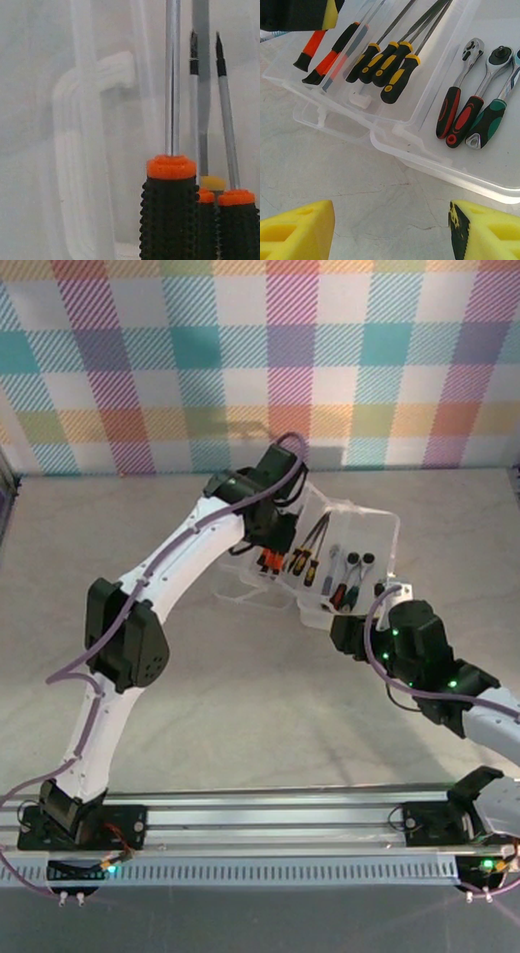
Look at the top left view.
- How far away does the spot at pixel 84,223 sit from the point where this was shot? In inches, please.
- About 9.1 in.
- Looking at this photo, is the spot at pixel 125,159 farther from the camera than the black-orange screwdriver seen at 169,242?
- Yes.
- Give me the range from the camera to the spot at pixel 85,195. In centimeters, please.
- About 23.4 cm.
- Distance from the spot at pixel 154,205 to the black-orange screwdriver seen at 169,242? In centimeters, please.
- About 0.9 cm.
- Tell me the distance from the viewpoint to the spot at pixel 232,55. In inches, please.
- About 9.0 in.
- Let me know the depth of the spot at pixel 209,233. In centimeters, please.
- About 11.0 cm.
